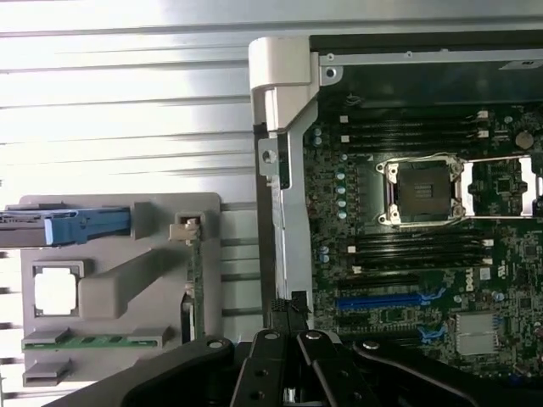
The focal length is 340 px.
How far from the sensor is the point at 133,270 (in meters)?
0.268

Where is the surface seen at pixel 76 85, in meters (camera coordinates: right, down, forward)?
(-0.215, -0.136, 0.367)

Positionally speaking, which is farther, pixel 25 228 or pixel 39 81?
pixel 39 81

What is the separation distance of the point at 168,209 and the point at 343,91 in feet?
0.717

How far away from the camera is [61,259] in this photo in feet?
1.183

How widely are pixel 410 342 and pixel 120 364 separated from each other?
0.322 metres

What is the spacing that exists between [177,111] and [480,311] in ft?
1.314

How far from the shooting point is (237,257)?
37.7 cm

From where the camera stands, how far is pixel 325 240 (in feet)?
1.176

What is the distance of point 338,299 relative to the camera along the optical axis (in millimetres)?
360

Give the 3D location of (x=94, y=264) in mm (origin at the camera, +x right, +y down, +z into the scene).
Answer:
(-194, 63, 365)

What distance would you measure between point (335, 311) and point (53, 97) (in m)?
0.391

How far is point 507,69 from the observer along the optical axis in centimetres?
25.6

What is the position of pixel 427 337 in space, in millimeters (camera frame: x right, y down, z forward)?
(170, 142, 360)

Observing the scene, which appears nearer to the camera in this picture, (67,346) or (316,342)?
(316,342)

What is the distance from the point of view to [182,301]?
30.5 cm

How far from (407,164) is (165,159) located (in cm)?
26.5

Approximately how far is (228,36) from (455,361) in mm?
440

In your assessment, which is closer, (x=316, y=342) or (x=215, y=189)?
(x=316, y=342)

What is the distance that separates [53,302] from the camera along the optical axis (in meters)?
0.349

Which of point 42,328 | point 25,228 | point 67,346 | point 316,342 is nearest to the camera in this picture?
point 316,342

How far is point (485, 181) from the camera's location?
36.2cm

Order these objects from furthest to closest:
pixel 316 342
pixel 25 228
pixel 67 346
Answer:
pixel 67 346 → pixel 25 228 → pixel 316 342
